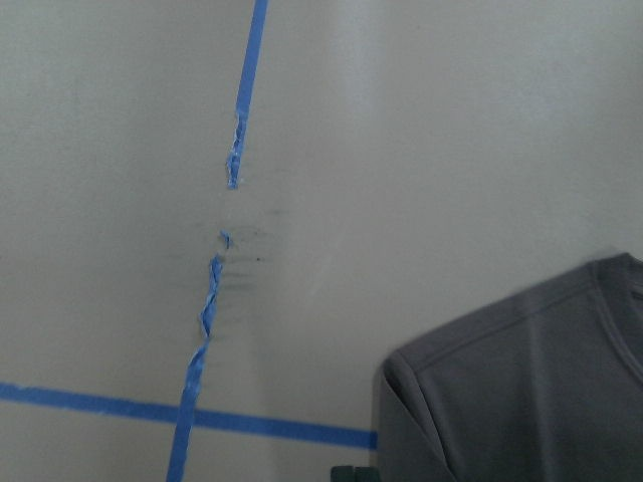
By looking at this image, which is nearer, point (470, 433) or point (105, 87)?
point (470, 433)

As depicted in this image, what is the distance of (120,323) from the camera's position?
295 mm

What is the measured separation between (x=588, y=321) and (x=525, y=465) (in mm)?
93

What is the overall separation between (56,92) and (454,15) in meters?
0.302

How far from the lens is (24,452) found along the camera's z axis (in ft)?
0.905

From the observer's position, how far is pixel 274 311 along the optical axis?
29.4 cm

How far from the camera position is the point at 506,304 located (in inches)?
11.42

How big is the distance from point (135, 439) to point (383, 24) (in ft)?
1.081

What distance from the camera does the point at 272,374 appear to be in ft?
0.930

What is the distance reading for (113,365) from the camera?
0.288 m

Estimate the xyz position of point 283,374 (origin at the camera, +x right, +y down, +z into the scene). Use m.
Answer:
(-0.023, 0.079, 0.283)

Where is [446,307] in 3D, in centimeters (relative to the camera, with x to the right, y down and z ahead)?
(7.8, 4.0, 29.1)

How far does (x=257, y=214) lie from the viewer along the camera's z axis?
312 millimetres

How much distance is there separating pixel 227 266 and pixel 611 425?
0.248 metres

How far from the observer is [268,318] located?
0.293 m

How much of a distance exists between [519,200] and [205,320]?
219 millimetres

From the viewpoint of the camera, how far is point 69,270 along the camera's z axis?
0.306 m

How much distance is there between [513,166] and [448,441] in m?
0.182

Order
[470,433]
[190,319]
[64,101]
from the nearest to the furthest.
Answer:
[470,433], [190,319], [64,101]

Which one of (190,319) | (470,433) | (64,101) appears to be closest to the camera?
(470,433)

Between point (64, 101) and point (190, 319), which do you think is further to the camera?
point (64, 101)

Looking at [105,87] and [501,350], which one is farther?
[105,87]

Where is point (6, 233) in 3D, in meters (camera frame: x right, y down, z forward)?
(-0.213, -0.007, 0.315)
